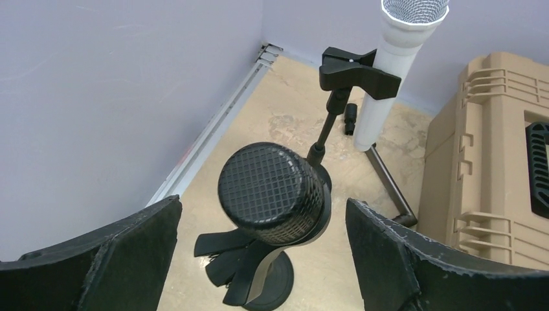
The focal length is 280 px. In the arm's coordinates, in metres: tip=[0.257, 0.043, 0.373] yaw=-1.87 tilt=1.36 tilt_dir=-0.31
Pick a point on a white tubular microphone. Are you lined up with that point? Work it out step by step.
White tubular microphone: at (412, 17)
Going straight down, the gripper lands at: (263, 203)
Error right in the picture ≈ 0.106 m
Error up in the picture ≈ 0.137 m
Picture right, in the arm's axes = (cos(yaw), sin(yaw)) = (cos(-1.87), sin(-1.87)) = (-0.295, -0.956)
Picture up, in the arm's axes = (-sin(yaw), cos(yaw)) = (0.956, -0.295)
Move = error right × picture right + error up × picture up = 0.106 × (-0.295, -0.956) + 0.137 × (0.956, -0.295) = (0.100, -0.142) m
Target = tip + move = (0.257, 0.043) + (0.100, -0.142) = (0.357, -0.099) m
Distance to move = √(0.100² + (-0.142)²) = 0.174 m
Lined up (within 0.02 m)? 0.174 ≥ 0.02, so no
